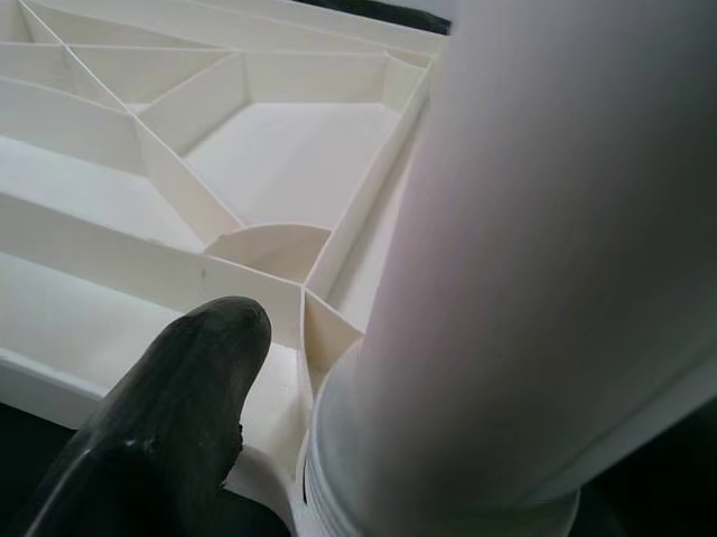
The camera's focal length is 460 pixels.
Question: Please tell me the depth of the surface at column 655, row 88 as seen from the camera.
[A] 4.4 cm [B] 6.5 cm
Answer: [B]

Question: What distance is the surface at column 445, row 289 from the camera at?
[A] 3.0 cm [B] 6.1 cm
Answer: [B]

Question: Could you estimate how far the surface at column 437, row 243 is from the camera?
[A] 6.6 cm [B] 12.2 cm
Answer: [A]

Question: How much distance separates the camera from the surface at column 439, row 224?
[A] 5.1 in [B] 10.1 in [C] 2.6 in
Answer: [C]

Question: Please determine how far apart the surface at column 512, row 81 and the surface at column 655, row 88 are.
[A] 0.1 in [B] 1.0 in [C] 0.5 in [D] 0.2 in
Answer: [B]

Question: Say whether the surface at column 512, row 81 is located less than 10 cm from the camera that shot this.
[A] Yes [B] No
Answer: [A]

